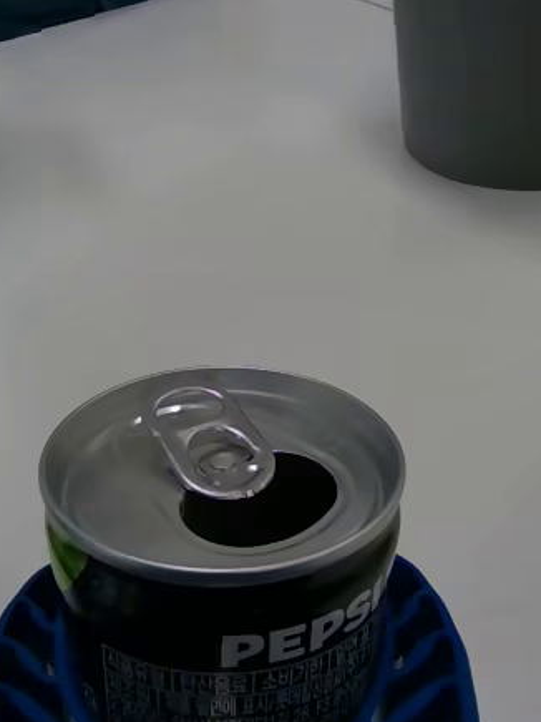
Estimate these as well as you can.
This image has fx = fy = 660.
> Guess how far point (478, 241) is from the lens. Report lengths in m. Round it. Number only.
0.36
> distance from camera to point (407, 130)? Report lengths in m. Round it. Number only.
0.43
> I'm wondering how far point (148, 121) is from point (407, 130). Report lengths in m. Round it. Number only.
0.22
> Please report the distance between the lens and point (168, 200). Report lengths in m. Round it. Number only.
0.43
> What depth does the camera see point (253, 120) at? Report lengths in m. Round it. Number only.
0.51
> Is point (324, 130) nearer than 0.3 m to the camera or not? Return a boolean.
False
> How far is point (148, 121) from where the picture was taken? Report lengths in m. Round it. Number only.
0.53
